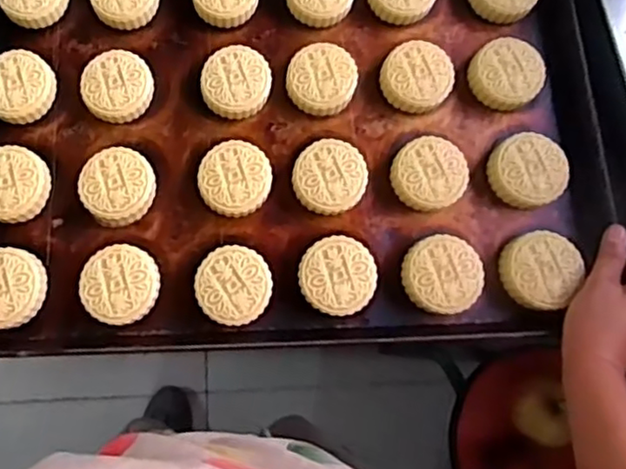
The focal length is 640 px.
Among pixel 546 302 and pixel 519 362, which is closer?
pixel 546 302

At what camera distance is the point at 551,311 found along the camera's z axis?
0.590 m

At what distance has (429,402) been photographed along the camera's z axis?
1.393 m

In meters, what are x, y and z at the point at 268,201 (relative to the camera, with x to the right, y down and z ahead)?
(-0.043, -0.035, 0.600)

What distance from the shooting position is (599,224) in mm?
609

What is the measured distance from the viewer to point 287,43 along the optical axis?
2.026ft

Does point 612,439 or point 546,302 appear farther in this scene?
point 546,302

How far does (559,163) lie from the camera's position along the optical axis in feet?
1.973

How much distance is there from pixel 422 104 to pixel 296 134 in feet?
0.400

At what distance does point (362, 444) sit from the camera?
1.418 meters

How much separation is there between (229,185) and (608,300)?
326 millimetres

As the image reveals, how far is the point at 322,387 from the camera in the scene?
1.434m

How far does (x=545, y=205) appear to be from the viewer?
2.012 feet

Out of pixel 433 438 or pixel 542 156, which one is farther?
pixel 433 438

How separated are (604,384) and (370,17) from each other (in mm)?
378

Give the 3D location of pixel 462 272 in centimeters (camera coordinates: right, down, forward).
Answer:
(12.8, 2.6, 58.4)

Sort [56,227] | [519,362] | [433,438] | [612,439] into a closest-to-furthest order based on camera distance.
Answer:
[612,439]
[56,227]
[519,362]
[433,438]

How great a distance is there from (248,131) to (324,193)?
0.098 meters

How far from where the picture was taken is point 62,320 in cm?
57.1

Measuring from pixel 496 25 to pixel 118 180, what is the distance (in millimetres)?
406

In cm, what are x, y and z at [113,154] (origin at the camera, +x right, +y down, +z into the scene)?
(-18.3, -7.6, 56.4)

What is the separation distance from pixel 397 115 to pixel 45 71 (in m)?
0.343

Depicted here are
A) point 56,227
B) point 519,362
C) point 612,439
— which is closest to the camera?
point 612,439
